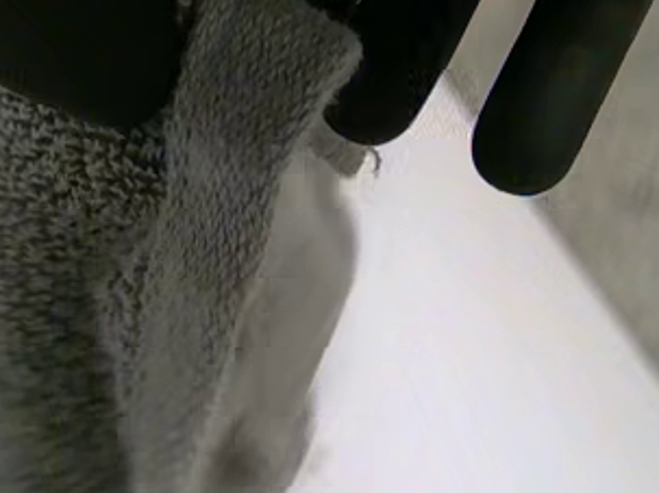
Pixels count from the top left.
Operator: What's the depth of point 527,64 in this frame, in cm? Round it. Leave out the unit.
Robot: 12
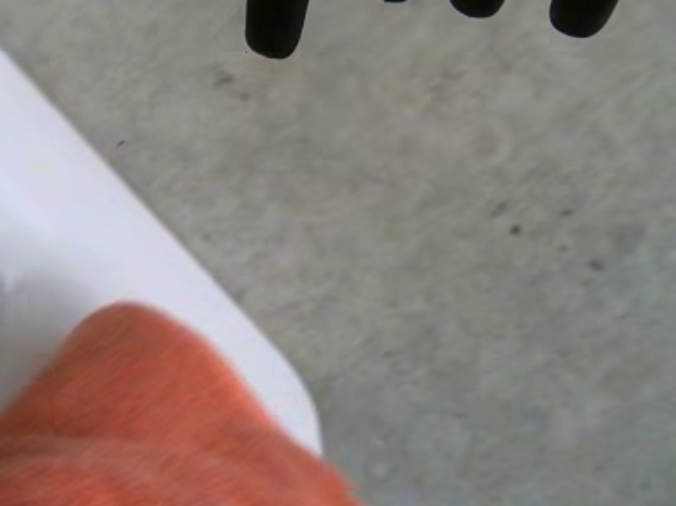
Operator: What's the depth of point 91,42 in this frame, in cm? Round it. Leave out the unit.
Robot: 46
